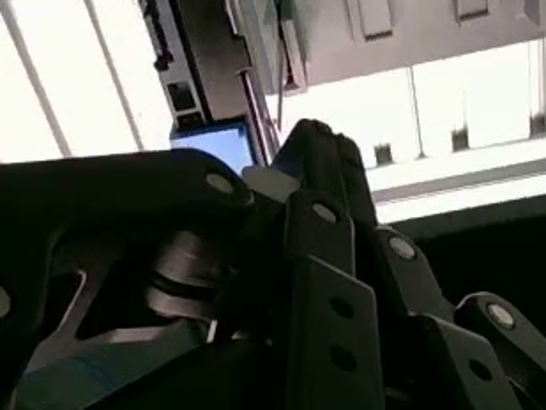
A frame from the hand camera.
Quick one: depth of point column 386, row 255? Measure in millimeters.

around 117 millimetres

Estimate the distance from the camera to point column 267, row 73. Measure in millimeters.

around 206 millimetres

Judging from the image, how far is point column 481, row 193 from point column 368, row 308? Measure in millimeters.

around 298 millimetres

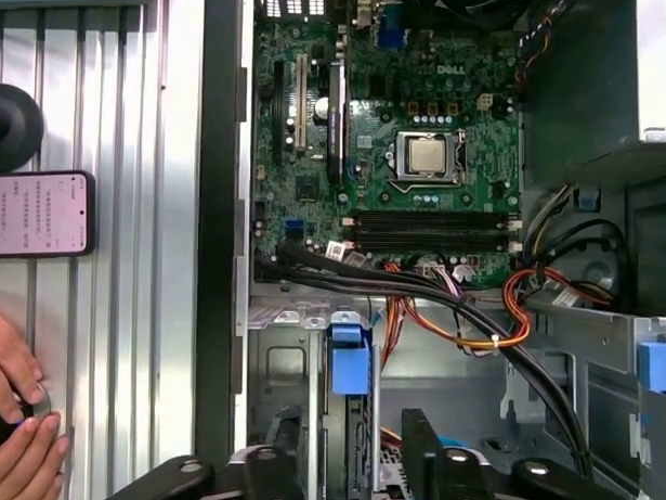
Quick one: depth of the phone near column 37, row 214? Measure in millimeters.

around 392 millimetres

Estimate the distance from the camera to point column 552, row 200. Measure in millimeters.

around 388 millimetres

Judging from the image, how far is the phone near column 37, row 214 from point column 553, row 279? Measure in millimeters.

around 463 millimetres

